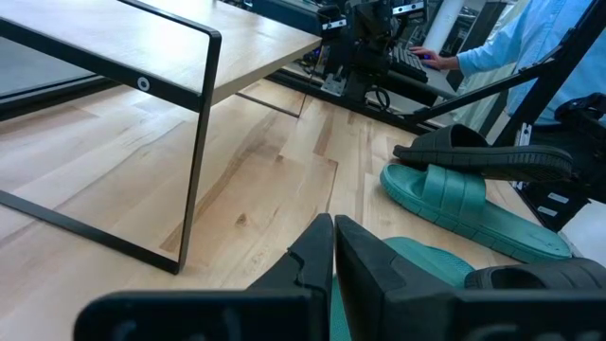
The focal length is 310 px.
Question: Between saying the strap at <453, 188> is on the photo's right and saying it is on the photo's left, which is the mistake, the first or the second?
Answer: the second

Question: Pushing the strap at <453, 188> from its right side in the image, would it travel toward the edge or the middle of the photo?
Answer: the middle

